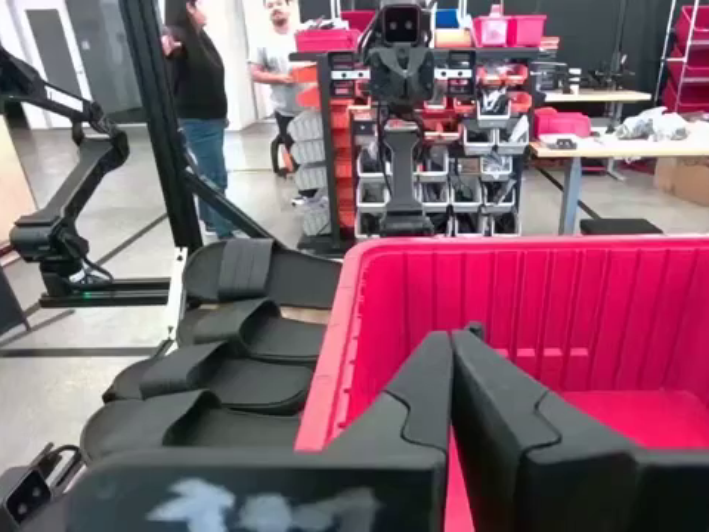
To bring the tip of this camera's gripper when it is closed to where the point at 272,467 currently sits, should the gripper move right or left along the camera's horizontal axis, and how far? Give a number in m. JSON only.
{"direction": "left", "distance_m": 0.027}

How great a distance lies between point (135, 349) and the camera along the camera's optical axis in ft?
8.142

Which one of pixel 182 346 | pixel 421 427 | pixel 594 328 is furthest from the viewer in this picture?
pixel 182 346

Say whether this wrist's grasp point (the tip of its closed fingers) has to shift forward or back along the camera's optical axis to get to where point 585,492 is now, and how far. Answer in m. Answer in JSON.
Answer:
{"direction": "back", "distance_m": 0.065}

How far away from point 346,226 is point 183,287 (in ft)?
7.836

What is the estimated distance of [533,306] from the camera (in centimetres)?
53.7

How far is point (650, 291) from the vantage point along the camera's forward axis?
0.511m

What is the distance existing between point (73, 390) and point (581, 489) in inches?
100.08

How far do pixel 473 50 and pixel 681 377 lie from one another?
2.021 meters

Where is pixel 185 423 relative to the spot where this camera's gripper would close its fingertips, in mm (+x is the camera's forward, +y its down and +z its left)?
(419, 149, 200)

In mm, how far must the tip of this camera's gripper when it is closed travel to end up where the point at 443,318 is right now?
460

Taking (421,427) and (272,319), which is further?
(272,319)

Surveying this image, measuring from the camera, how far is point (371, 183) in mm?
2771

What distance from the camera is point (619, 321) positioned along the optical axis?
530mm

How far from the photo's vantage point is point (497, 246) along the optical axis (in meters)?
0.519

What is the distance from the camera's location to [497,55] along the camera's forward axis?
2.199 metres

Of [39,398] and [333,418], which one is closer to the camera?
[333,418]

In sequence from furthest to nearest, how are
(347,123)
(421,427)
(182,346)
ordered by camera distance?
(347,123), (182,346), (421,427)

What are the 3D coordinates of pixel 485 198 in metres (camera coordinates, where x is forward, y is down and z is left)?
(2.491, -0.358, -0.700)

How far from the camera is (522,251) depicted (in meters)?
0.516

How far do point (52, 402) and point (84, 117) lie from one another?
165.5cm

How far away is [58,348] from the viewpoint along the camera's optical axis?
8.390 ft

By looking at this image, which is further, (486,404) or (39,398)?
(39,398)

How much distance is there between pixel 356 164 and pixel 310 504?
111.13 inches

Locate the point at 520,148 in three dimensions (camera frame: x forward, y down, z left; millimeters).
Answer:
(2341, -593, -842)

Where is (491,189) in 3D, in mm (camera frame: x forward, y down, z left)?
(2505, -408, -737)

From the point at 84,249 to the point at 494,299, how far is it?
755 mm
